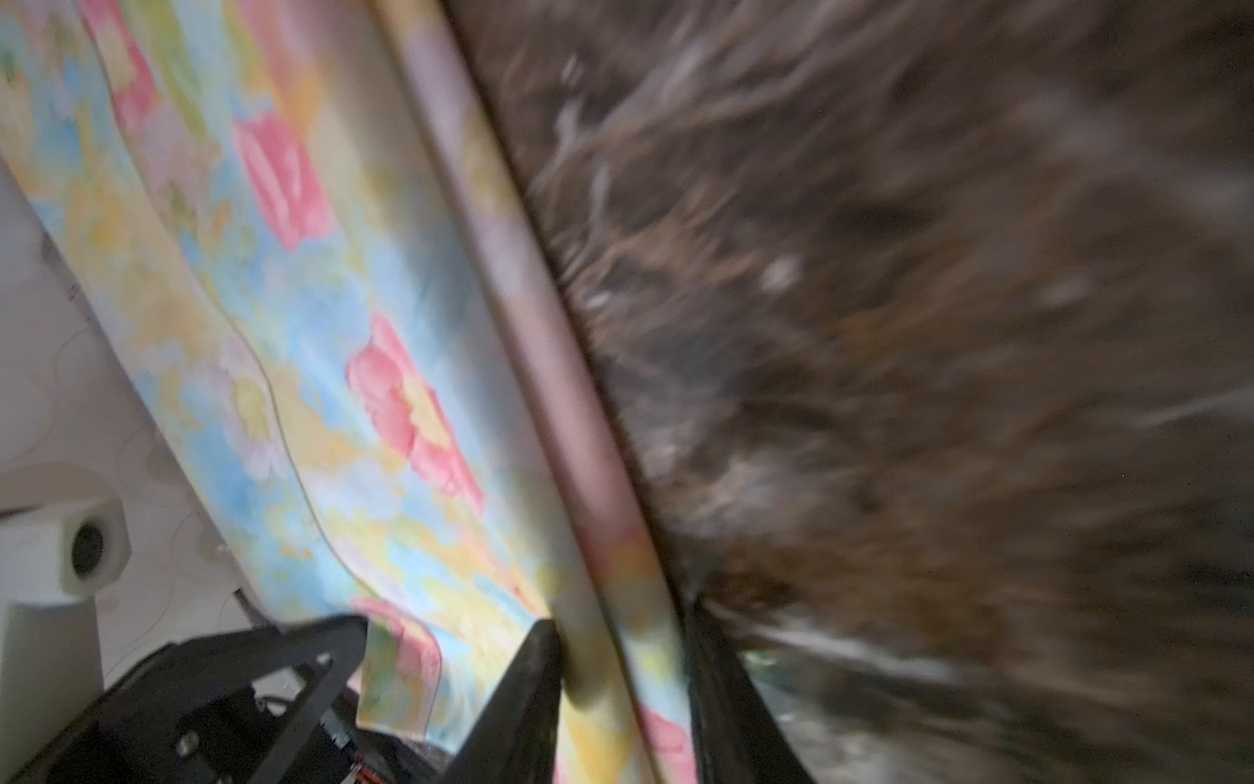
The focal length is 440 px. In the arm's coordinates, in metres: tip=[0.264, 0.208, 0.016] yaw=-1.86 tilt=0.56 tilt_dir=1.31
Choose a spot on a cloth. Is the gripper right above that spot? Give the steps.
Cloth: at (228, 172)
Spot straight below the gripper: (625, 641)
Error right in the picture ≈ -0.109 m
Error up in the picture ≈ 0.083 m
Picture right, in the arm's axes = (cos(yaw), sin(yaw)) = (cos(-1.86), sin(-1.86)) = (-0.285, -0.958)
Picture up, in the arm's axes = (-sin(yaw), cos(yaw)) = (0.958, -0.285)
Move = error right × picture right + error up × picture up = -0.109 × (-0.285, -0.958) + 0.083 × (0.958, -0.285) = (0.111, 0.081) m
Target = tip + move = (0.264, 0.208) + (0.111, 0.081) = (0.375, 0.289) m
Length of the move = √(0.111² + 0.081²) = 0.137 m
Lined up (within 0.02 m)? 0.137 ≥ 0.02, so no
